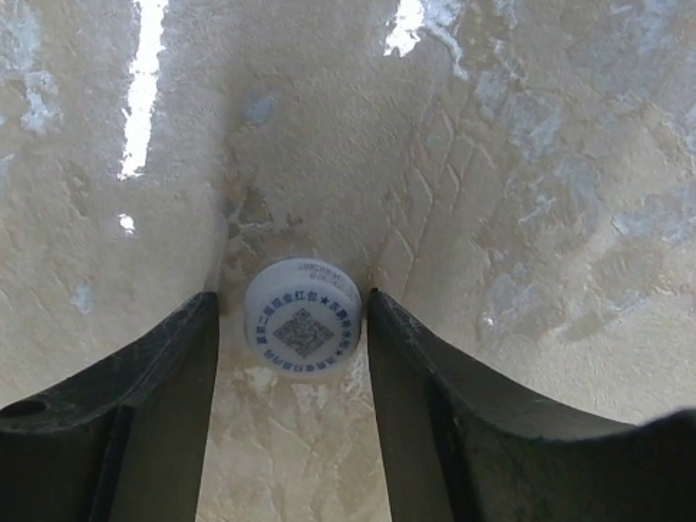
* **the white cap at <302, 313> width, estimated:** 30mm.
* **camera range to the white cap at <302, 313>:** 141mm.
